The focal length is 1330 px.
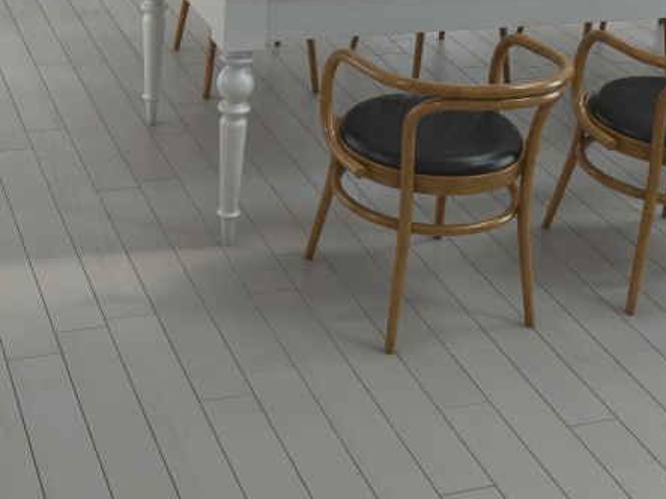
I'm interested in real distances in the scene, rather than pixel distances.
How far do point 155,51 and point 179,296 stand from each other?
1.12 m

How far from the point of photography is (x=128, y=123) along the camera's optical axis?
4.42m

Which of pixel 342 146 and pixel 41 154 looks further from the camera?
pixel 41 154

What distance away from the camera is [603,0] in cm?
377

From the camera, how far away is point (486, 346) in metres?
3.38

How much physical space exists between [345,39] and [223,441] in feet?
8.80

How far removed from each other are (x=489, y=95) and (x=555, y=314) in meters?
0.82

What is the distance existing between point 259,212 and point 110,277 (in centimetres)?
57

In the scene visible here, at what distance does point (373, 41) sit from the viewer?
17.5ft

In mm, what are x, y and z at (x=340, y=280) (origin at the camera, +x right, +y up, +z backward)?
(20, -81, -3614)

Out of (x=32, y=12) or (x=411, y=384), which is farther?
(x=32, y=12)

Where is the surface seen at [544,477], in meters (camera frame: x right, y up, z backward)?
(0.45, -0.49, -2.94)

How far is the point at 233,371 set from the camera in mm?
3195

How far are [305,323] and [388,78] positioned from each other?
28.5 inches

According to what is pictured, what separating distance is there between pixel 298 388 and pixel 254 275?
0.52 m

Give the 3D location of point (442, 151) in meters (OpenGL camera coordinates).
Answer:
(0.26, 0.24, -3.21)

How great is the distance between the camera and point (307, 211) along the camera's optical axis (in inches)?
156

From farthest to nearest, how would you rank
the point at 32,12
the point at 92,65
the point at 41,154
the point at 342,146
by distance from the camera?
the point at 32,12, the point at 92,65, the point at 41,154, the point at 342,146

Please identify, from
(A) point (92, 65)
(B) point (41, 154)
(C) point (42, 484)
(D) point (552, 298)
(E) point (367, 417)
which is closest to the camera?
(C) point (42, 484)

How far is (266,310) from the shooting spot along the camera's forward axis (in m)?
3.45

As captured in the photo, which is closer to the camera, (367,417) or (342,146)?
(367,417)

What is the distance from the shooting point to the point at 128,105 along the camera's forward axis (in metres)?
4.55

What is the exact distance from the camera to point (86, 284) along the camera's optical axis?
3489 millimetres
